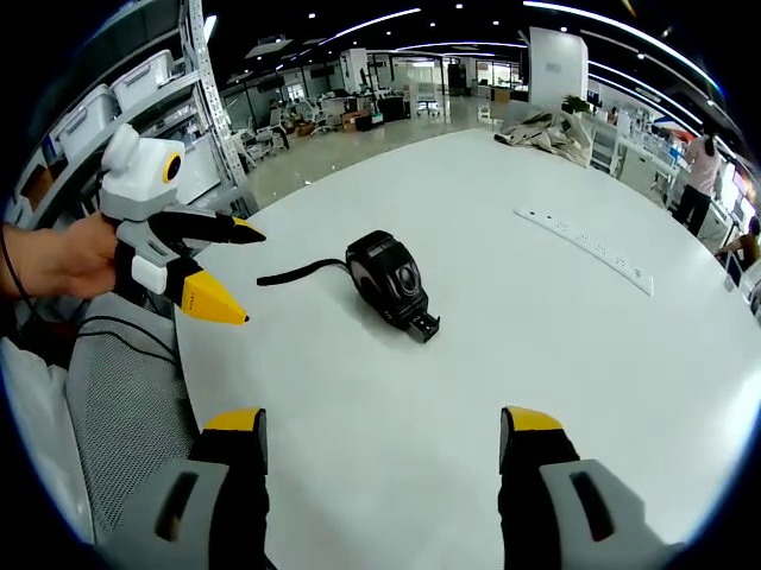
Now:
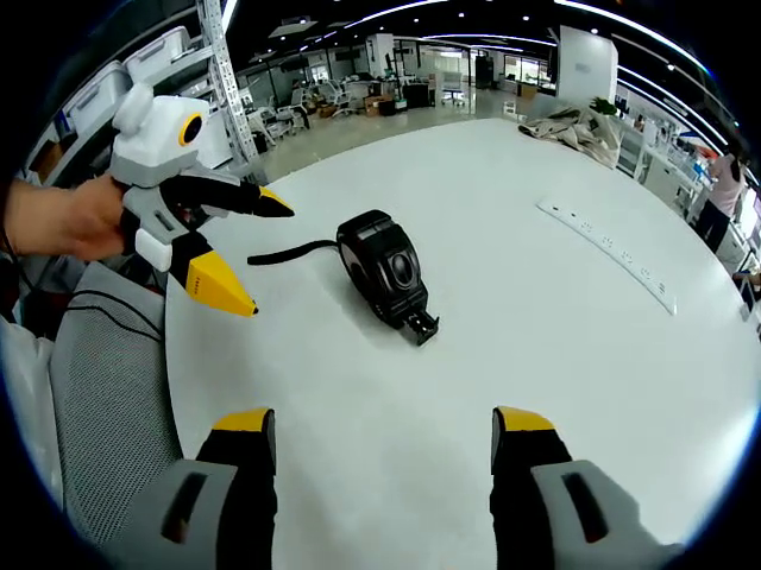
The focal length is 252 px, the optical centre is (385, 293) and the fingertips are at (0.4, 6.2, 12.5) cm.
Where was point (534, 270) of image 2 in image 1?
[517, 270]
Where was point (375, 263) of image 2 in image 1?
[384, 275]
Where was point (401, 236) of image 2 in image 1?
[404, 252]
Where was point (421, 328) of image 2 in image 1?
[425, 327]
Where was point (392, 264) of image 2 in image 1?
[399, 275]
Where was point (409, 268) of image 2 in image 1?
[413, 278]
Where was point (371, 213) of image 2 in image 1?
[375, 233]
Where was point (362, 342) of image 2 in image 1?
[371, 345]
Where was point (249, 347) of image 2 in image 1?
[265, 358]
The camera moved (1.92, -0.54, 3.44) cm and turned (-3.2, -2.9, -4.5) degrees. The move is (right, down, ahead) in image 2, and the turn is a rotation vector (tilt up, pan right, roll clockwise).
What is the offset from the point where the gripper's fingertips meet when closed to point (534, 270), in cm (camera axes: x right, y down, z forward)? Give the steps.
Same point in image 1: (517, 270)
Lens distortion: too large to triangulate
Depth ≈ 25.2 cm
Right of the camera ≈ 17.1 cm
Down from the camera ≈ -2.7 cm
From the fingertips = (right, down, depth) - fingertips = (17.1, -2.7, 25.2) - (0.4, 6.2, 12.5) = (16.7, -8.9, 12.7) cm
Would closing now pinch that exact spot? no
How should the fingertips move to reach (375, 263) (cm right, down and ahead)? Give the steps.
Same point in image 1: (384, 275)
Lens distortion: small
Without the rotation = (384, 275) rotated by (3.2, 2.9, 4.5) degrees = (399, 261)
Disparity in x = 399 - 375 = 24 px
Pixels from centre = 399 - 385 = 14 px
Depth = (focal length * move right - pixels from centre * move ahead) / disparity = (252 * 1.92 - 14 * 3.44) / 24 = (483.84 - 48.16) / 24 = 435.68 / 24 = 18.2 cm
Right of the camera = (x - centre x) * depth / focal length = (375 - 385) * 18.2 / 252 = -0.7 cm
Down from the camera = (y - centre y) * depth / focal length = (263 - 293) * 18.2 / 252 = -2.2 cm
From the fingertips = (right, down, depth) - fingertips = (-0.7, -2.2, 18.2) - (0.4, 6.2, 12.5) = (-1.1, -8.4, 5.7) cm
Would closing now pinch that exact spot? no
